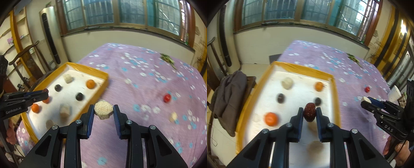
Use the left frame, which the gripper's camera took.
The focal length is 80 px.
Is it the purple flowered cloth at [142, 90] or the spot at pixel [44, 96] that's closer to the camera?
the spot at pixel [44, 96]
what is distance of the small red fruit at [167, 98] to the camera
Round it.
7in
Guess how far the spot at pixel [118, 86] is from the lens. Round it.
11in
